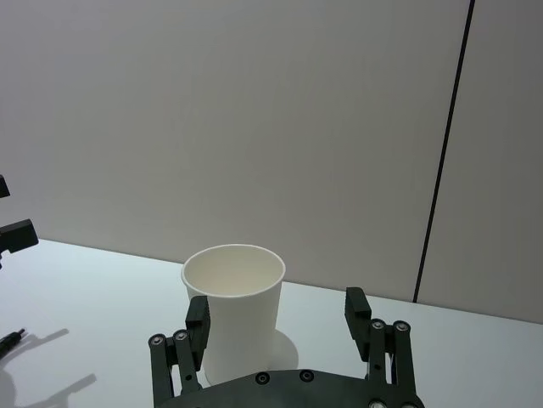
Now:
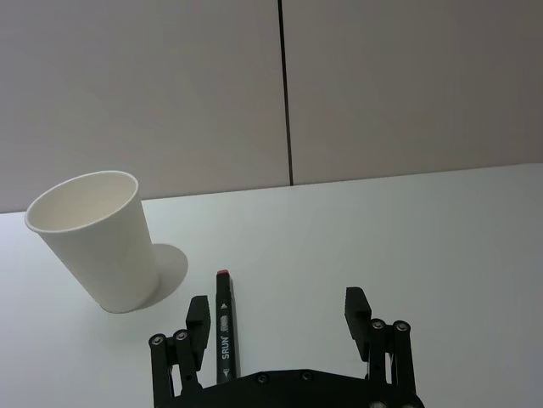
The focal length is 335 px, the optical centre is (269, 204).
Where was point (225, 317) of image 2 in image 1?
out of view
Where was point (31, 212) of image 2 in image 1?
[188, 267]
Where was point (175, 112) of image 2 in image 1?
[319, 205]
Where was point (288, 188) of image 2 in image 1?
[410, 304]
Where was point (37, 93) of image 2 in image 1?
[209, 164]
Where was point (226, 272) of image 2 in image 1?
hidden
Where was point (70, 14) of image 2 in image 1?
[261, 110]
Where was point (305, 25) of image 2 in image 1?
[472, 153]
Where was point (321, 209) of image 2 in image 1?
[453, 343]
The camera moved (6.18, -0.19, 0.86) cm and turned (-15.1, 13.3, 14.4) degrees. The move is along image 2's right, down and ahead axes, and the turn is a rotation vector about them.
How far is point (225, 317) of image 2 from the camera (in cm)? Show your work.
Match in image 1: out of view, so can't triangulate
Depth by eye ≈ 27.7 cm
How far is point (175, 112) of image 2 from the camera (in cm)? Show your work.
Match in image 1: (319, 205)
Lens distortion: small
Corrected for the turn = (319, 205) rotated by (15.1, -13.3, -14.4) degrees = (229, 112)
Shift in x = 229 − 175 = 54 px
Pixels from centre = 229 − 269 = -40 px
Depth = (focal length × move right − pixels from centre × move ahead) ÷ shift = (335 × 6.18 − (-40) × 0.86) ÷ 54 = (2070.3 − (-34.4)) ÷ 54 = 2104.7 ÷ 54 = 39.0 cm
